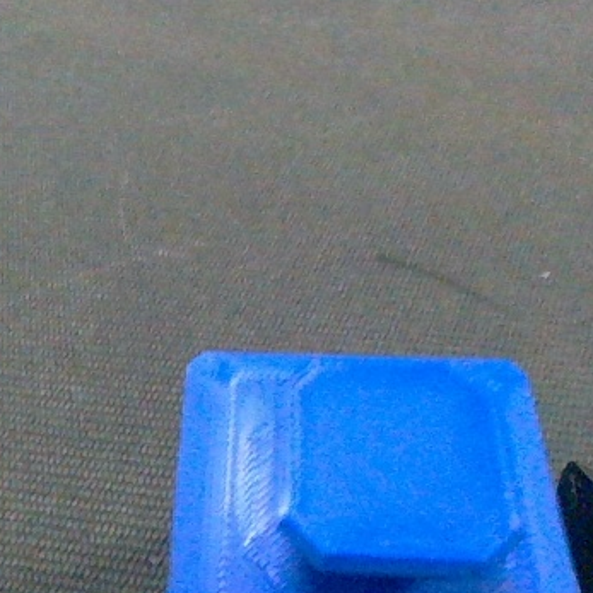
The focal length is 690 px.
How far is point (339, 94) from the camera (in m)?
0.244
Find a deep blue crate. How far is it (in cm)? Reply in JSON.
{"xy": [373, 568], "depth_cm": 5.7}
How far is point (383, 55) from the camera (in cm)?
26.1
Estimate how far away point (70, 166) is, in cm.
22.2
